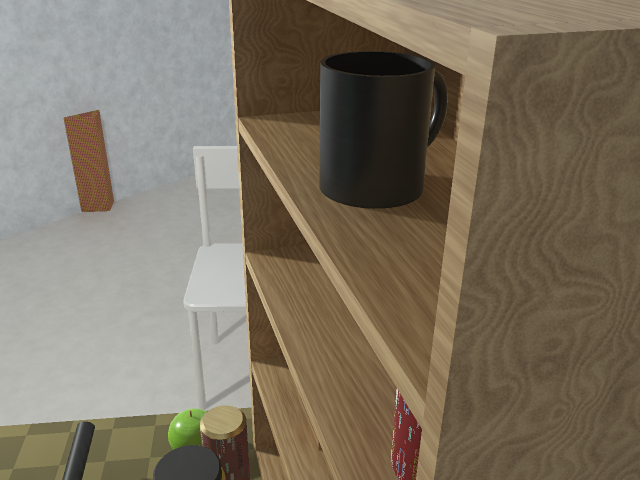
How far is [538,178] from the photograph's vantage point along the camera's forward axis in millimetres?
204

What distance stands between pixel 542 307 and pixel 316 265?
43.1cm

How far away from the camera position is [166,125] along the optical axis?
3851mm

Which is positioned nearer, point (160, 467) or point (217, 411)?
point (160, 467)

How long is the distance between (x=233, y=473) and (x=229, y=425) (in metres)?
0.063

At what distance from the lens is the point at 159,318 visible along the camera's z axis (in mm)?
2712

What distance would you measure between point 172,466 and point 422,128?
1.440ft

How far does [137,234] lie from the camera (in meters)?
3.394

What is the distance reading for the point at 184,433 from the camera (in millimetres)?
799

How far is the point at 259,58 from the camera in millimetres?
586

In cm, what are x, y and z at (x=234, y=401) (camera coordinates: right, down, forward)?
(-31.3, 59.1, 226.6)

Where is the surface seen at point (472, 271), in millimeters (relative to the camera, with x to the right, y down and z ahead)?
(53, 11, 214)

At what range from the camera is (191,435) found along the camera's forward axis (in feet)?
2.617

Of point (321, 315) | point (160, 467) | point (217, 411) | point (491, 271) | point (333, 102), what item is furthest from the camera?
point (217, 411)

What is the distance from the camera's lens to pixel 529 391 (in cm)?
25.4

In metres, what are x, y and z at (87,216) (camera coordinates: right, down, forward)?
(-1.343, -0.136, 3.581)

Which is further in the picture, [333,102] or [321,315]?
[321,315]

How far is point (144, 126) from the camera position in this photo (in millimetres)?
3739

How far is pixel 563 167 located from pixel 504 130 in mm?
29

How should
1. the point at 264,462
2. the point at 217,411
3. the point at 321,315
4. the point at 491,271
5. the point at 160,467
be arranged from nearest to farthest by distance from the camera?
the point at 491,271
the point at 321,315
the point at 160,467
the point at 217,411
the point at 264,462

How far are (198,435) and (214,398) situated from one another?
1.533 m

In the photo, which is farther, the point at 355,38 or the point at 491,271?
the point at 355,38

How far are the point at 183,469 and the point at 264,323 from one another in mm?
183
